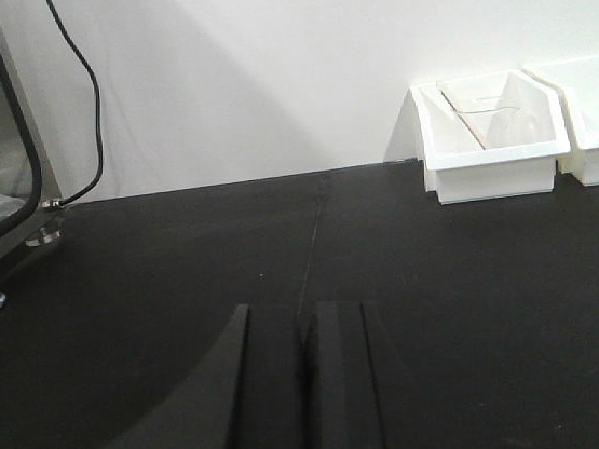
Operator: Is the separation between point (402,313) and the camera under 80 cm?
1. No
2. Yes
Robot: 2.
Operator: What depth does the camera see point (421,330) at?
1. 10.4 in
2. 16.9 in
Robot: 2.
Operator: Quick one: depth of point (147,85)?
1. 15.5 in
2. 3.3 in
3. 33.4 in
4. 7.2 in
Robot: 3.
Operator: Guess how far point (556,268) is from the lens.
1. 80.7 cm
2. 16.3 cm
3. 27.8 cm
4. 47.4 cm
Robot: 4.
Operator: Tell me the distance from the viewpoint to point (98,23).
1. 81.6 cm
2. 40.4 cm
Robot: 1.
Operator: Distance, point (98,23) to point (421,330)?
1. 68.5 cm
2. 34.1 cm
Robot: 1.
